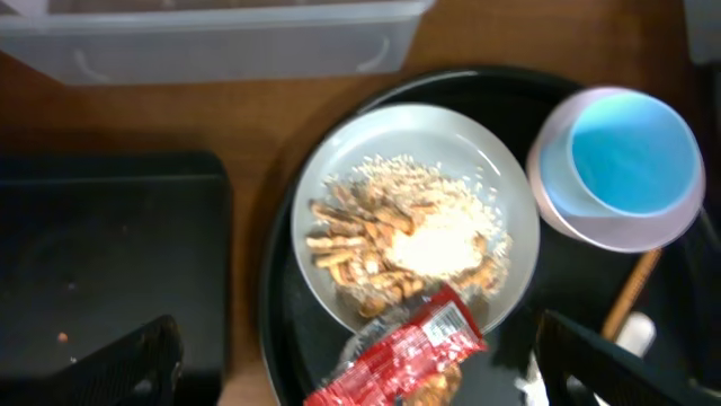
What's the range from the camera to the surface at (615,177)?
Estimated at 0.271 meters.
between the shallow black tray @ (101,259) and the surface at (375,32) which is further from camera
I think the shallow black tray @ (101,259).
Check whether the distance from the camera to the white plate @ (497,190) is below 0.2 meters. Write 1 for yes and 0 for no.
0
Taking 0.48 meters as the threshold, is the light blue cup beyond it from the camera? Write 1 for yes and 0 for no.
0
